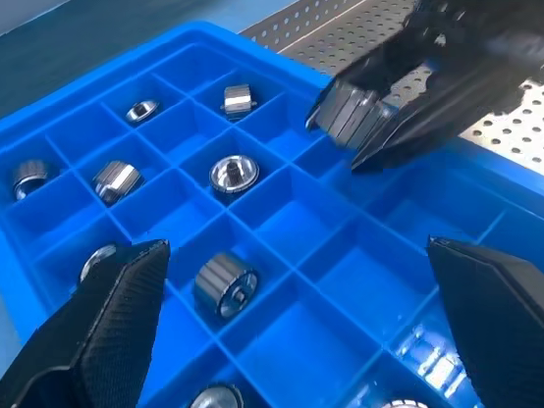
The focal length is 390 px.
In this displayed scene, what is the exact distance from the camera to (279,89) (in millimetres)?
309

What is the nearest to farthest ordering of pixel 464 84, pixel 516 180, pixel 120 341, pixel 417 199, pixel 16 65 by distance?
pixel 120 341 → pixel 464 84 → pixel 516 180 → pixel 417 199 → pixel 16 65

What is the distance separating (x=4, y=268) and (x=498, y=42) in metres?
0.260

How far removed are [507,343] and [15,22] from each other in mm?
633

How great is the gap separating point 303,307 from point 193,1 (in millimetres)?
455

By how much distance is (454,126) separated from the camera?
0.172 meters

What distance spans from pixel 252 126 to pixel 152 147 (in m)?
0.077

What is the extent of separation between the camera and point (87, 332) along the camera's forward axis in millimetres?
60

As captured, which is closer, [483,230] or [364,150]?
[364,150]

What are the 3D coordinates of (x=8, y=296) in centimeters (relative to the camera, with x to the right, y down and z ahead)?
(-13.4, 4.7, 18.7)

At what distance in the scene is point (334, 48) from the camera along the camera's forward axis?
1.344 feet

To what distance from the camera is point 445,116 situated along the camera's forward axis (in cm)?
16.8

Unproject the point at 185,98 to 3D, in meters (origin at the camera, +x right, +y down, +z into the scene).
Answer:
(-0.072, -0.087, 0.317)

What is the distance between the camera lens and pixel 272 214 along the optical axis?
263 mm

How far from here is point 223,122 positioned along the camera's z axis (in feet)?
0.971

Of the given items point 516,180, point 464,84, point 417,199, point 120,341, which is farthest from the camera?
point 417,199

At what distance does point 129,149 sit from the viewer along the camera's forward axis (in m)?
0.298

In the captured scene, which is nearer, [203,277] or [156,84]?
[203,277]

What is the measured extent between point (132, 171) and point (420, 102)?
0.640 feet

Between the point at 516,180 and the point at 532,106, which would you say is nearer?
the point at 516,180

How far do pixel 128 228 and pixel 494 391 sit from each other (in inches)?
9.01

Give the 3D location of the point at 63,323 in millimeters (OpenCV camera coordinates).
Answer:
(-35, 20, 62)

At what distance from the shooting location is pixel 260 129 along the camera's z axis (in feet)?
0.997
